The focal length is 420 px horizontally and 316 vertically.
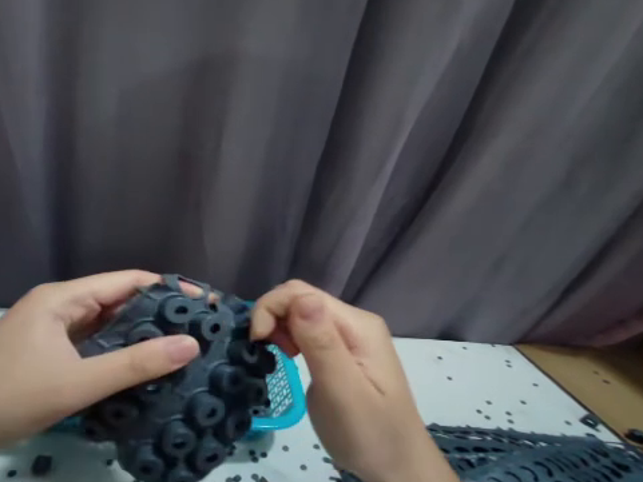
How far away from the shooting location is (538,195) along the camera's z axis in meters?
0.534

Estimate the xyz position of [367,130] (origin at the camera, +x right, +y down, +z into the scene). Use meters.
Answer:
(0.042, -0.138, 0.399)

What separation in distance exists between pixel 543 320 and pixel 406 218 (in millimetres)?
316

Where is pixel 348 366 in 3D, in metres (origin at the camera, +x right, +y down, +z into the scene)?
(0.009, 0.065, 0.175)

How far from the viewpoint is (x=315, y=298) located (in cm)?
17.7

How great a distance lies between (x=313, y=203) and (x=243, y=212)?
7.8 centimetres

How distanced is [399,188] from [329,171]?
0.095 m

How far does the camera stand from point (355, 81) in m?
0.375

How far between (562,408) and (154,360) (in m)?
0.568

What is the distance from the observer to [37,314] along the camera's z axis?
0.150 metres

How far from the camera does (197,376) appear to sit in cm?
18.8

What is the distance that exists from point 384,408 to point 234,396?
0.064m

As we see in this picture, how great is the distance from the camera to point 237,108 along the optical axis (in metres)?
0.365

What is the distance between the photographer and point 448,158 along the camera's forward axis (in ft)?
1.556

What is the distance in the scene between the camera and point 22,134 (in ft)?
1.095

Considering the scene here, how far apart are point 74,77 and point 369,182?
325mm

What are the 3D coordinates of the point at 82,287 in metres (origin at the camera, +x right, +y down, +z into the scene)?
(-0.103, 0.028, 0.167)

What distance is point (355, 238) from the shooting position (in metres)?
0.471
